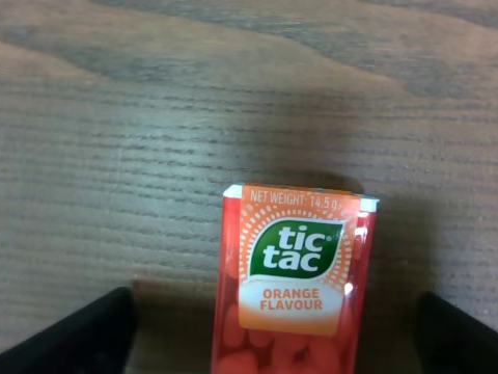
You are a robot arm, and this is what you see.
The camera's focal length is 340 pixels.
What is the fingertip distance to the orange box seen at (296, 281)?
21 mm.
